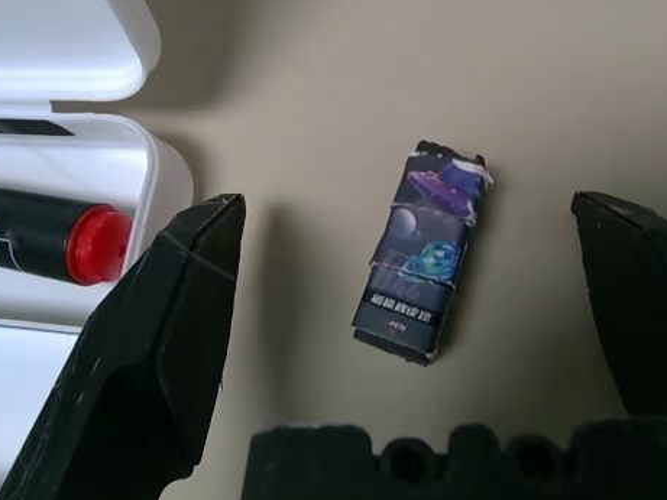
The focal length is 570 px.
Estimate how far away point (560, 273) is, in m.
0.114
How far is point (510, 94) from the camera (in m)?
0.129
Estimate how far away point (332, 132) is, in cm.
13.3
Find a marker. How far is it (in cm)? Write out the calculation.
Pixel: (60, 239)
Opposite edges: (10, 267), (22, 193)
Apparent span = sqrt((22 - 10)**2 + (267 - 193)**2) = 75 px
Actual span ~ 1.6 cm
Distance from the camera = focal length * actual span / apparent span = 570 * 1.6 / 75 = 12.2 cm
